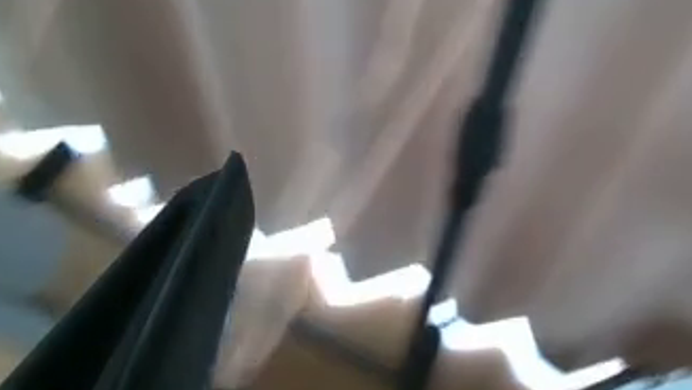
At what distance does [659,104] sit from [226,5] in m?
0.437

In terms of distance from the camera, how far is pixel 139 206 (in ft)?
3.976

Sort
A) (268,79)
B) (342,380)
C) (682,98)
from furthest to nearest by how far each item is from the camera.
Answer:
1. (342,380)
2. (268,79)
3. (682,98)

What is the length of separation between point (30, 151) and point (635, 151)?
96.4 centimetres

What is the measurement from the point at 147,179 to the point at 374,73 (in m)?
0.554

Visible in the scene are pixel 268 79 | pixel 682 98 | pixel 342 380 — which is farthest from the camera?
pixel 342 380

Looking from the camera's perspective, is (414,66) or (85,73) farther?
(85,73)

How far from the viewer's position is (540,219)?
2.752 ft

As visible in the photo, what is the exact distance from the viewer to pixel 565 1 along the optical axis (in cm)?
56.0

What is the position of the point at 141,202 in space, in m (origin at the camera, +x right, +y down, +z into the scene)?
(-0.332, 0.014, 1.213)

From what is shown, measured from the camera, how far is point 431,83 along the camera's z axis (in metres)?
0.715

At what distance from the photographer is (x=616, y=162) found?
698 mm

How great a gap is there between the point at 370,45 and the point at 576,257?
0.402 meters

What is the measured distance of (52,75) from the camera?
100.1 centimetres

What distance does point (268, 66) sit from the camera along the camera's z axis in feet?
2.630

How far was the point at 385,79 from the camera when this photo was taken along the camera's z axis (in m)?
0.748

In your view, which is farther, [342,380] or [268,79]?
[342,380]

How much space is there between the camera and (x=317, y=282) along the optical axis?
1.145m

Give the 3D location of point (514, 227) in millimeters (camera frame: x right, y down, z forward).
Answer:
(219, 43, 880)

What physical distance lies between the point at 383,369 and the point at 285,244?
0.852 ft

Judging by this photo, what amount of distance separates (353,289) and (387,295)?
56 mm

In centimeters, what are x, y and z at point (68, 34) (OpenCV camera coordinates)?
(-32.8, -19.2, 90.3)
